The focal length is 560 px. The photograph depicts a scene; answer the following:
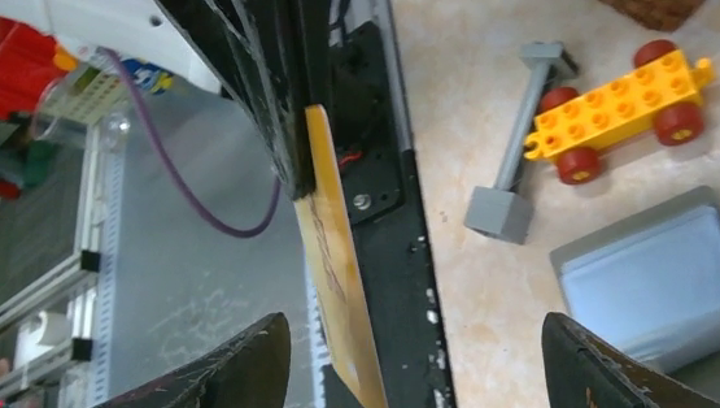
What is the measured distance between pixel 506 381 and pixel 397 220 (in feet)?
0.528

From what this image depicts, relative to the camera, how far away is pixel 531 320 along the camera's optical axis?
0.356 meters

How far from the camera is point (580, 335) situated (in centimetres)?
11.5

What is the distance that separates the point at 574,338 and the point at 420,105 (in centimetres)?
38.8

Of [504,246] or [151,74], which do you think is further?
[151,74]

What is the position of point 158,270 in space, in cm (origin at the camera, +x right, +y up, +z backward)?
(-23.3, -8.0, -68.7)

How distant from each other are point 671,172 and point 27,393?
0.853m

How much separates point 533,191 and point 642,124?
86 millimetres

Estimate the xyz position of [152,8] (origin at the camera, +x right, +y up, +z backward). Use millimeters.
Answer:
(-131, 124, -388)

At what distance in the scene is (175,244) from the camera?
67.7 cm

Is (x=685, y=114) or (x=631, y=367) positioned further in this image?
(x=685, y=114)

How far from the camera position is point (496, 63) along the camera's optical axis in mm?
443

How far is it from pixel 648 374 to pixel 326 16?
0.344ft

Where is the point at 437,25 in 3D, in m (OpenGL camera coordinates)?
(0.070, 0.156, -0.501)

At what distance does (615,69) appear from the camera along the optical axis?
0.368 meters

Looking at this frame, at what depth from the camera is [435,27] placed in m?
0.501

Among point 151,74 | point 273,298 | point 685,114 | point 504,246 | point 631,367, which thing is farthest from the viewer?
point 151,74

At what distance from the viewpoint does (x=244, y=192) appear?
615 mm

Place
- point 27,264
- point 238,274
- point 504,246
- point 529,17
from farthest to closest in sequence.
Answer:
point 27,264 → point 238,274 → point 529,17 → point 504,246

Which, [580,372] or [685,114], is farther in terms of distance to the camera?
[685,114]

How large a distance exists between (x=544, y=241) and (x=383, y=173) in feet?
0.520

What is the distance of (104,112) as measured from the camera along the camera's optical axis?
0.904 metres

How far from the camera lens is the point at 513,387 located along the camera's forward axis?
0.350 m
